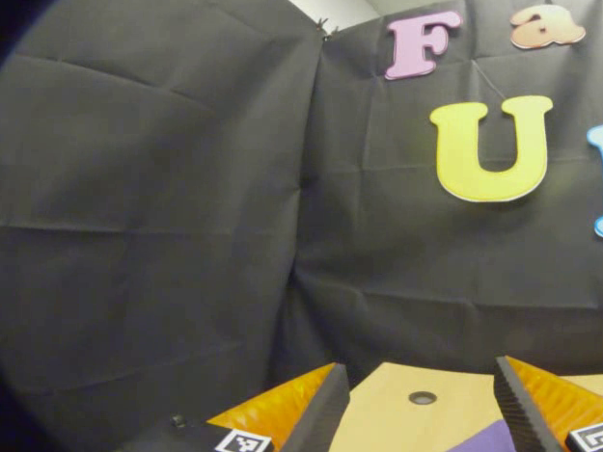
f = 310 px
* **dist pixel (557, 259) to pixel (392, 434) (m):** 0.589
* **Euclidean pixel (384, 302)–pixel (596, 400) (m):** 0.869
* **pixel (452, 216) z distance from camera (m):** 0.784
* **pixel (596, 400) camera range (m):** 0.055
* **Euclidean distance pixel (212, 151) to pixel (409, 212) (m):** 0.681
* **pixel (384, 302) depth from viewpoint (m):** 0.891
